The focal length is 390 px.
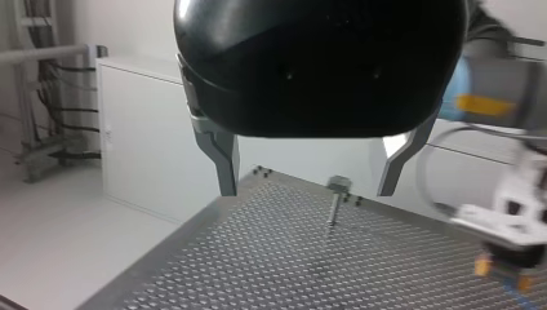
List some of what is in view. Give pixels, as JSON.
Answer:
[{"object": "post", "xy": [333, 200]}]

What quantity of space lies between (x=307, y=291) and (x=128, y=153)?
148.8cm

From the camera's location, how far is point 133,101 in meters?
1.747

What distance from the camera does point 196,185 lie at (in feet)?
5.860

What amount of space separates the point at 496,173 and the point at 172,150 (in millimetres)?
1279

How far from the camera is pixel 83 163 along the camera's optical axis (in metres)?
2.401

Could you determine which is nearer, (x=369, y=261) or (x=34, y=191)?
(x=369, y=261)

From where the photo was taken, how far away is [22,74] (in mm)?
1953

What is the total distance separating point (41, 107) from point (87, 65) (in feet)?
1.243

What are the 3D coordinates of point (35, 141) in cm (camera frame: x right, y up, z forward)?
(-131.0, 13.9, 212.7)

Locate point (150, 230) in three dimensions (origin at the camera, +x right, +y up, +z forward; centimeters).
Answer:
(-61.6, -30.6, 189.7)

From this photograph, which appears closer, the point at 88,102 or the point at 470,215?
the point at 470,215

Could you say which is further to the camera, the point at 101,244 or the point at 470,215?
the point at 101,244

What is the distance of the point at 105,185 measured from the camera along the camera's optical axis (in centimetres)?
204.4

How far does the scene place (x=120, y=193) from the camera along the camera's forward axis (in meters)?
2.017

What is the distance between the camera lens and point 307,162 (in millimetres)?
1488

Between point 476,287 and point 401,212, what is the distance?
24.7 cm

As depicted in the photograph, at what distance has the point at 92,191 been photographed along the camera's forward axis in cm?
214.1
